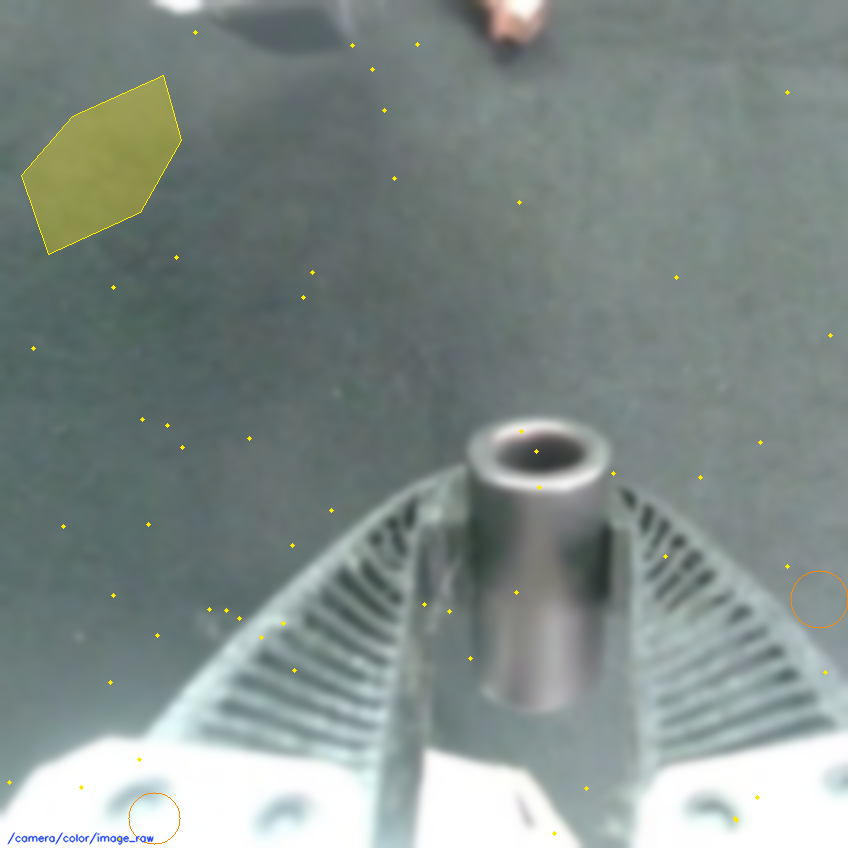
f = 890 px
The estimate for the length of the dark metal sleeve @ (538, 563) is 0.043 m.
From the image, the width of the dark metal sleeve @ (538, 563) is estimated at 0.019 m.
